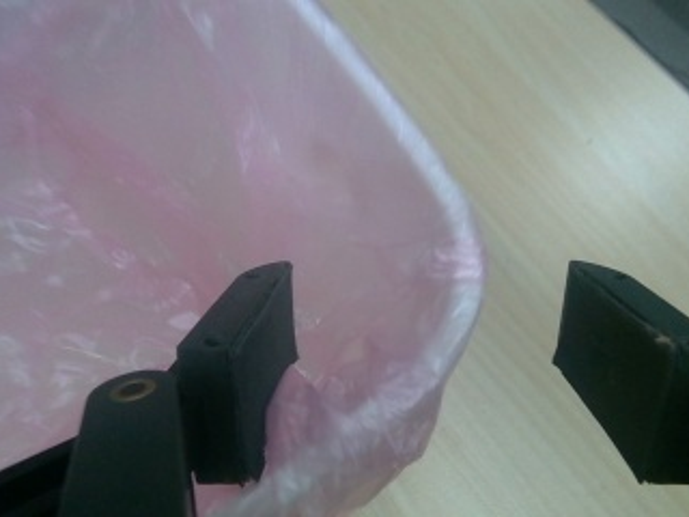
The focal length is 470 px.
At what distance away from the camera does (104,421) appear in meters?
0.061

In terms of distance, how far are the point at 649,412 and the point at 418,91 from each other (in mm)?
277

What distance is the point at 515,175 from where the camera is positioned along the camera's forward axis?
0.294m

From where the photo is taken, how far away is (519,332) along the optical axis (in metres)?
0.254

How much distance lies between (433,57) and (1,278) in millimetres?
286

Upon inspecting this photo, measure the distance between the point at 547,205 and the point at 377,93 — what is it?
0.219 metres

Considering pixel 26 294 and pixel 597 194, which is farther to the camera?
pixel 597 194

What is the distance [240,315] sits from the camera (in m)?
0.078

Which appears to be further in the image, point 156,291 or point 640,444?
point 156,291

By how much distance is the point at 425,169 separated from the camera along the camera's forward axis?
100 millimetres

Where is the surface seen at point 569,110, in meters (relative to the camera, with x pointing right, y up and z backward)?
(0.162, 0.106, -0.322)

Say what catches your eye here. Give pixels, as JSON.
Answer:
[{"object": "bag", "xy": [145, 194]}]

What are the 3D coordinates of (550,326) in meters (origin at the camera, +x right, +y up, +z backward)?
(0.118, -0.039, -0.257)

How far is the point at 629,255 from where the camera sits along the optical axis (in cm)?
28.2

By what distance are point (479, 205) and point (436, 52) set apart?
122 mm

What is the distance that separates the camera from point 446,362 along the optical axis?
0.086 m

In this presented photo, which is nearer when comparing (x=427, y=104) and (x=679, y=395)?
(x=679, y=395)

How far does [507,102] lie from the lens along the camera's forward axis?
1.039 feet
